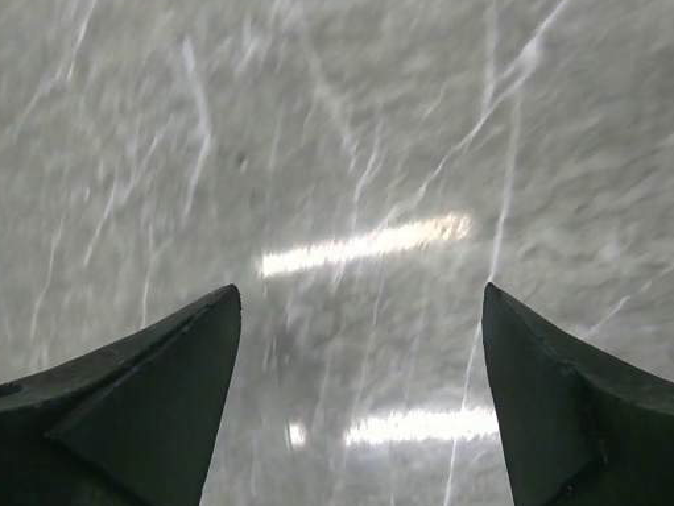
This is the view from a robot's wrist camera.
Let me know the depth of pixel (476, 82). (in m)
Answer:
Roughly 0.344 meters
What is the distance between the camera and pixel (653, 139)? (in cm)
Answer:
Roughly 29.7 centimeters
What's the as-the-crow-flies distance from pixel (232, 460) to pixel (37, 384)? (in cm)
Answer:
Roughly 37.7 centimeters
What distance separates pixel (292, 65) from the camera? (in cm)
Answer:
Roughly 40.5 centimeters
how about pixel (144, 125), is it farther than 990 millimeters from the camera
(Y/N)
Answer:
N
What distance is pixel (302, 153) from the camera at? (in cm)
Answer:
Roughly 40.2 centimeters
